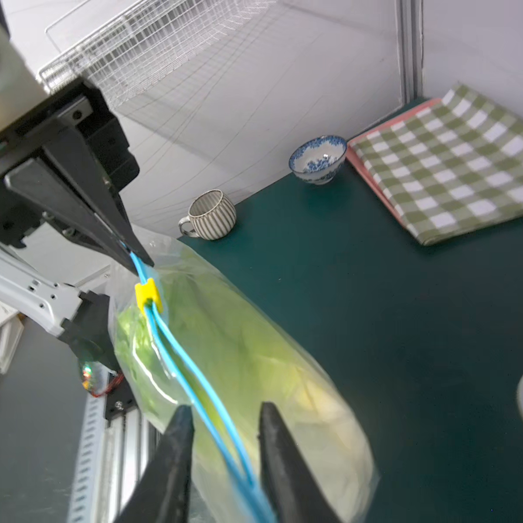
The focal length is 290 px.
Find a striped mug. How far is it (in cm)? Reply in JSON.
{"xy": [212, 215], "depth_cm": 63.6}
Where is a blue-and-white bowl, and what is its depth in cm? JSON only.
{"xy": [314, 155], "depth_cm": 67.4}
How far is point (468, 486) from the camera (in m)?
0.273
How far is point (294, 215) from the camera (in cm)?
62.7
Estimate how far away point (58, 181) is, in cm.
15.1
